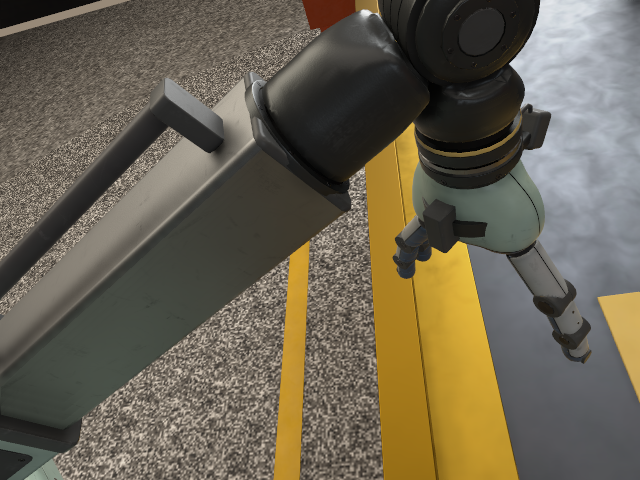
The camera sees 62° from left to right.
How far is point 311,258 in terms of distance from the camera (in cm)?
209.5

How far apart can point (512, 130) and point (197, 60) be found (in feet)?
11.668

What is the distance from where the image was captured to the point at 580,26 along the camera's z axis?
49.78 inches

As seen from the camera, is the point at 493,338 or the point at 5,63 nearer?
the point at 493,338

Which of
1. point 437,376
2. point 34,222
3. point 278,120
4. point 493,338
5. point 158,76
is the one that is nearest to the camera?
point 278,120

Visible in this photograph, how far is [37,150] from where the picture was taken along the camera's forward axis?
3.288 meters

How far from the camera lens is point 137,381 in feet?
6.302

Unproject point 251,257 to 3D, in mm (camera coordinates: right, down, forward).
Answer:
(-38, 10, 299)

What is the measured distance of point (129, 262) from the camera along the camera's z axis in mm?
287

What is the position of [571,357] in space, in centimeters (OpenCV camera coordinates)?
(17.9, 8.4, 38.1)

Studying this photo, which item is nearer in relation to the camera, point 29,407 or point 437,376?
point 29,407

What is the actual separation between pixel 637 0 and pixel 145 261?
142.7cm

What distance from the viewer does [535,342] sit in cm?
77.4

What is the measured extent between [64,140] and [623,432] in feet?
11.061

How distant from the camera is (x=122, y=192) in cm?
274.2

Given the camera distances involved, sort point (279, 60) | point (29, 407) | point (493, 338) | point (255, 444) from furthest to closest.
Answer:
point (279, 60)
point (255, 444)
point (493, 338)
point (29, 407)

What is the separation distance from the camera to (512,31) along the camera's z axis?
0.233 meters

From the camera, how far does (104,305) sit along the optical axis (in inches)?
12.00

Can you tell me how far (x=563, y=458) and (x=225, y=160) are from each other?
618 millimetres

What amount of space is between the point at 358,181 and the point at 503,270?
148.9cm

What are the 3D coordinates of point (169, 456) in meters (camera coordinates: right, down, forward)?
(-0.477, 0.686, 1.693)

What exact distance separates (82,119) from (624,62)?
3.160m

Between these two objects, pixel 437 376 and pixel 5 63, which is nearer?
pixel 437 376
